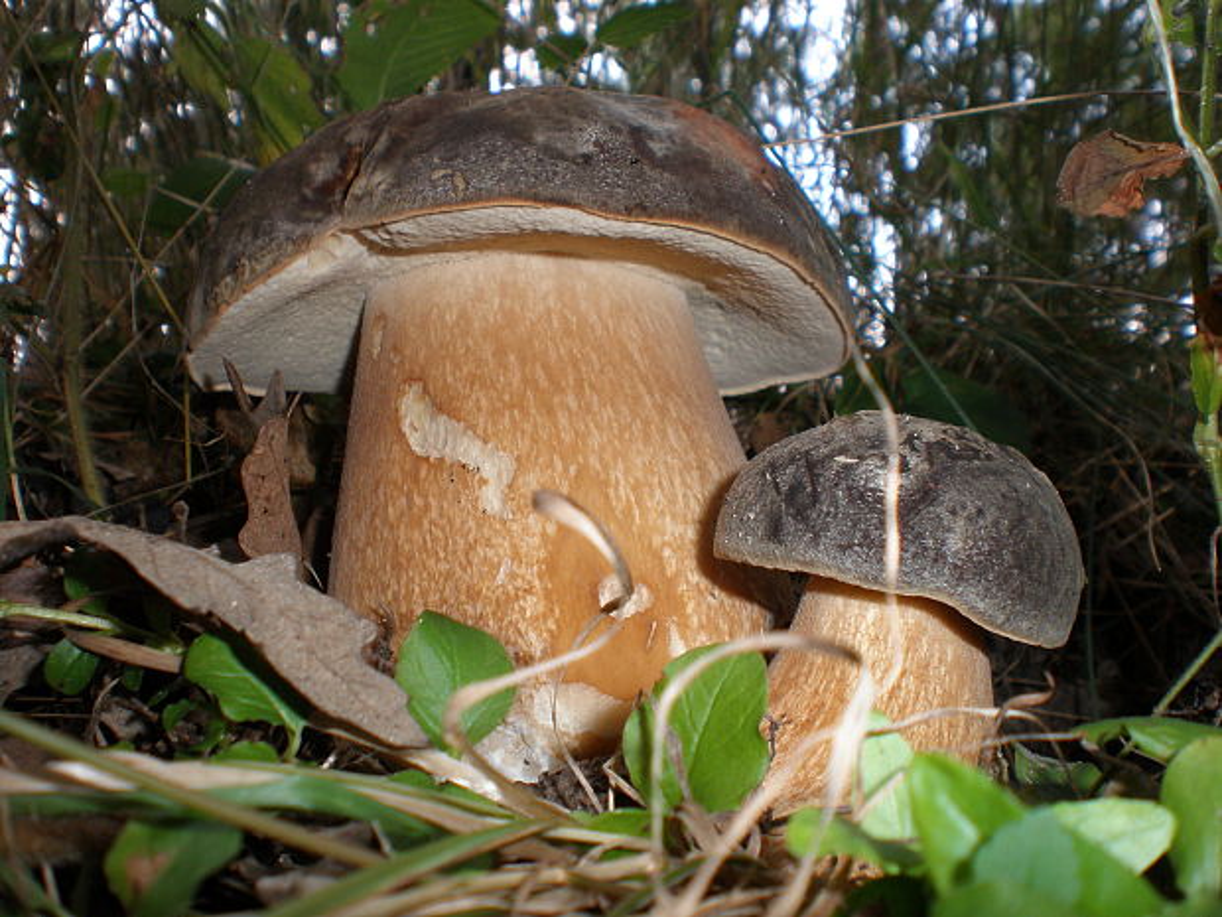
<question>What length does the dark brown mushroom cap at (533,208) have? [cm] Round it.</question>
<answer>12 centimetres</answer>
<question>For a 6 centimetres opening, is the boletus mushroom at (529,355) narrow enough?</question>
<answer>No</answer>
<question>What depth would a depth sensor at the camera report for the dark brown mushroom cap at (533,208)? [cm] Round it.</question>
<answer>21 centimetres</answer>
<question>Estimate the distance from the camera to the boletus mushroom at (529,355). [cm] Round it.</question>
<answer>24 centimetres</answer>
